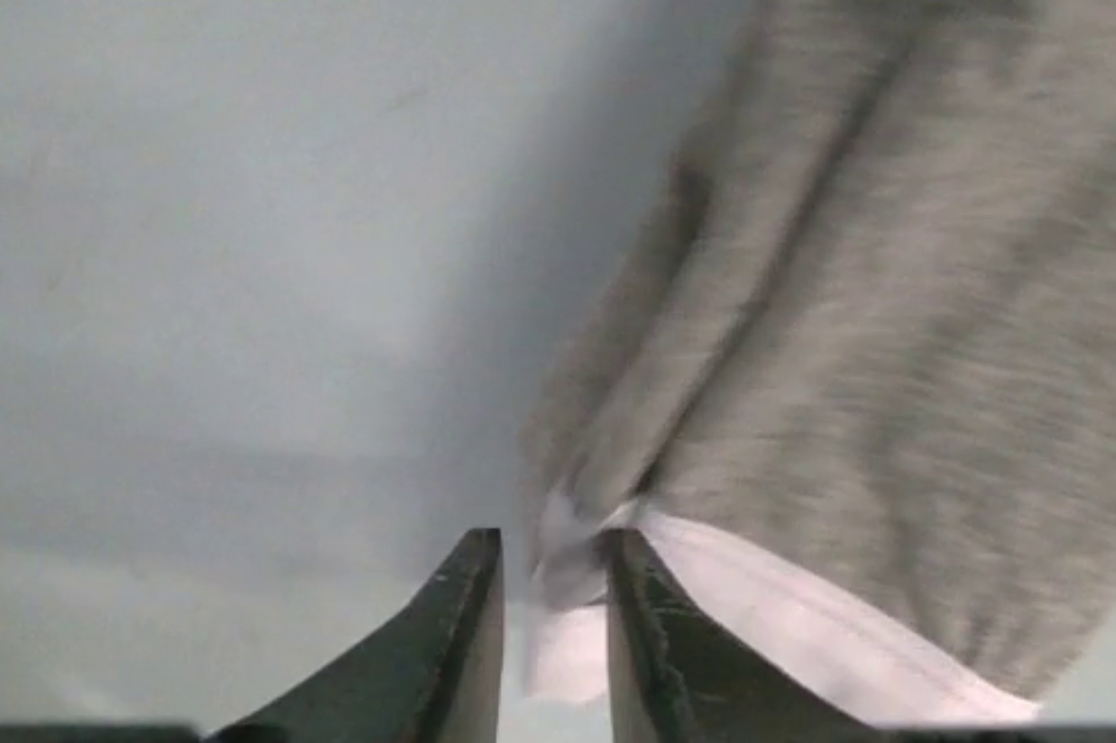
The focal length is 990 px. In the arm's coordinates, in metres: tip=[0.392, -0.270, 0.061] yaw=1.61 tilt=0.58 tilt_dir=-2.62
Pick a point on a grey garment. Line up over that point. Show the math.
Grey garment: pixel (1085, 147)
Spot straight below the gripper: (575, 515)
Offset right in the image ≈ 0.066 m
Offset up in the image ≈ 0.058 m
Image right, in the arm's axes = (cos(yaw), sin(yaw)) = (cos(1.61), sin(1.61)) = (-0.039, 0.999)
Image up, in the arm's axes = (-sin(yaw), cos(yaw)) = (-0.999, -0.039)
Move = offset right × image right + offset up × image up = 0.066 × (-0.039, 0.999) + 0.058 × (-0.999, -0.039) = (-0.061, 0.064) m
New position = tip + move = (0.392, -0.270) + (-0.061, 0.064) = (0.331, -0.206) m
Distance to move = √((-0.061)² + 0.064²) = 0.088 m
Already lined up (within 0.02 m)? 0.088 ≥ 0.02, so no
